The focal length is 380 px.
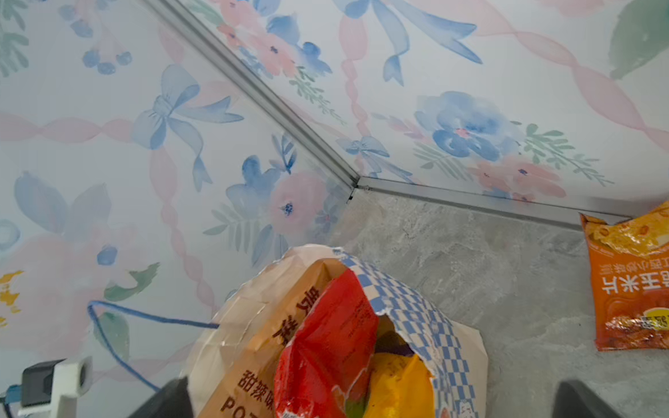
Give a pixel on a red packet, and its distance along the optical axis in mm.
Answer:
[325,361], 354 mm

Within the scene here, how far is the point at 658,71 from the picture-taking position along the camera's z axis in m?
0.288

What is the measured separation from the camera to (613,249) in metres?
0.396

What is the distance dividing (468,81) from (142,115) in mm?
531

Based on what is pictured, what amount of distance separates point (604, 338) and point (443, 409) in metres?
0.237

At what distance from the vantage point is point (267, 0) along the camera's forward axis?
523mm

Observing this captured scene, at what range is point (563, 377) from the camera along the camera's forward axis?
421mm

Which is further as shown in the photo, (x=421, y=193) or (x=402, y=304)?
(x=421, y=193)

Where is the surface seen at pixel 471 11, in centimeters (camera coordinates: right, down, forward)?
(13.2, -17.7, 34.5)

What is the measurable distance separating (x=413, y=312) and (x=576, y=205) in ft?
1.056

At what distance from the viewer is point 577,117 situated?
1.231 feet

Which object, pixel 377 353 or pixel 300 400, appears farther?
pixel 377 353

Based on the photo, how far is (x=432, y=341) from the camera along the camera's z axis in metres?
0.333

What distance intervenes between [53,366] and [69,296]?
0.281 metres

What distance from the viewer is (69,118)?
61.8 cm

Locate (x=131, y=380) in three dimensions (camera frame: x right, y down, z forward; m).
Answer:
(-0.337, 0.268, 0.715)

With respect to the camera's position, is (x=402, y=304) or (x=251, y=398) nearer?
(x=402, y=304)

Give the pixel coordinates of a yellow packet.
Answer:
[388, 409]

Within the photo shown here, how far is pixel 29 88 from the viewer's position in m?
0.587
